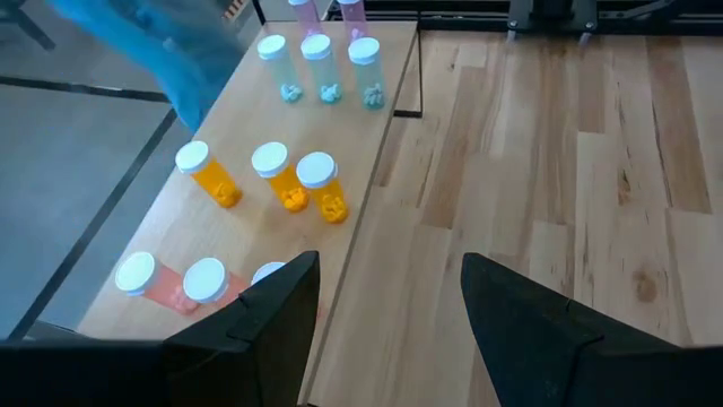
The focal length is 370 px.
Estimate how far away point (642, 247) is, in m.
0.388
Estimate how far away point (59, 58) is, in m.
2.574
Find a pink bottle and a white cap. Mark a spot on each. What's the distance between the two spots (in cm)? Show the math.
Pink bottle: pixel (147, 278), depth ~ 22.7 cm
White cap: pixel (207, 277), depth ~ 22.1 cm
Gap in the image plane ~ 4.0 cm
Depth gap = 22.7 - 22.1 = 0.6 cm
Straight-line distance = sqrt(gap in the image plane**2 + depth gap**2) = sqrt(4.0**2 + 0.6**2) = 4.0 cm
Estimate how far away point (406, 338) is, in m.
0.383
